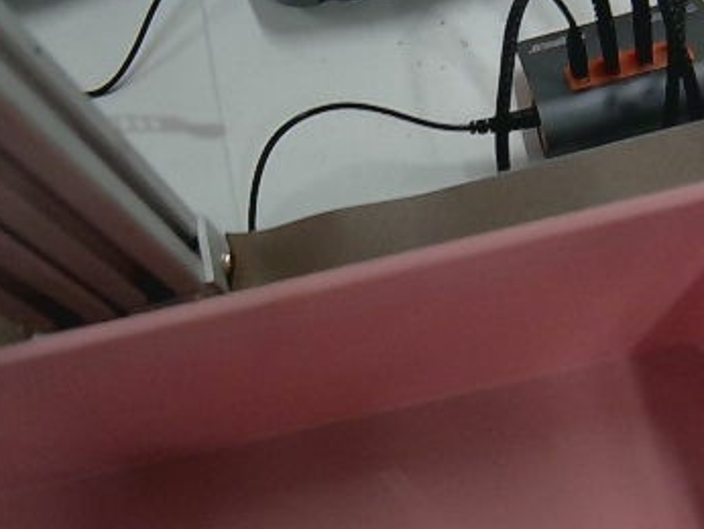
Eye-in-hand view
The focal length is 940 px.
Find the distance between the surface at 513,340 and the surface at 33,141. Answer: 0.140 m
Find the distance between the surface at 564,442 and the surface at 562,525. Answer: 0.026 m
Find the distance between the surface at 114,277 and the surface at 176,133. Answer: 0.221 m
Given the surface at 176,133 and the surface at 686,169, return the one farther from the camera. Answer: The surface at 176,133
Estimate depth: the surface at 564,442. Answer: 0.296 m
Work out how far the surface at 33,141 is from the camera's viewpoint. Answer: 0.224 m
